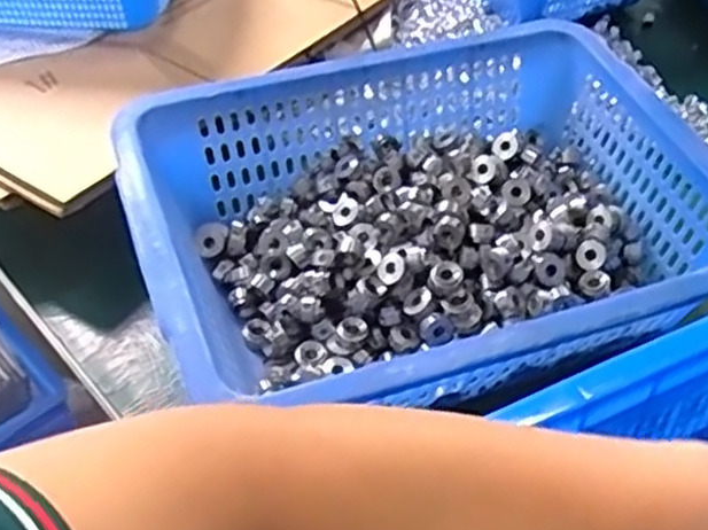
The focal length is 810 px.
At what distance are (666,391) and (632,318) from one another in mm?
43

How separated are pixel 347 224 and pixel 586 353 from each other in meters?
0.198

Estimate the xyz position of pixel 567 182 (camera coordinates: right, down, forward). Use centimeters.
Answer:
(16.1, -6.2, 60.1)

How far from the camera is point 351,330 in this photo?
20.61 inches

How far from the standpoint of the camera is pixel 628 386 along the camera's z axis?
399 mm

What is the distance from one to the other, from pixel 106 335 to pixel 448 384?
274mm

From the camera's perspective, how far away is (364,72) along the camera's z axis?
1.915 feet

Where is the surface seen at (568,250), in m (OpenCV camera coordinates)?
(0.144, -0.010, 0.532)

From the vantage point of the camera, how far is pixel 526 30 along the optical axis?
1.984 ft

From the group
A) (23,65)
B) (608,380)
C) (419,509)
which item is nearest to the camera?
(419,509)

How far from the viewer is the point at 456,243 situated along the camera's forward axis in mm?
526

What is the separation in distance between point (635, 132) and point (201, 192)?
12.33 inches

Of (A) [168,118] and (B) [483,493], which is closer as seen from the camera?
(B) [483,493]

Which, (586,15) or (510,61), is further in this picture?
(586,15)

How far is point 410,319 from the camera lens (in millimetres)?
520

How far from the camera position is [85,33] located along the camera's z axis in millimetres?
683

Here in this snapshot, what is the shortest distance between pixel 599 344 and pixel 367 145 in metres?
0.259

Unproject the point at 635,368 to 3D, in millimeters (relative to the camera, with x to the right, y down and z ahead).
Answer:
(143, 53, 399)

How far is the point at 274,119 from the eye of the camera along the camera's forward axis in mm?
591

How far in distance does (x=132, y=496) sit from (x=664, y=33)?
0.748m

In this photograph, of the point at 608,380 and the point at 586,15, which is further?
the point at 586,15

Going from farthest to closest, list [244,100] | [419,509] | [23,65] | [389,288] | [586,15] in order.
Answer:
[586,15], [23,65], [244,100], [389,288], [419,509]

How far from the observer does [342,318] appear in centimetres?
52.9
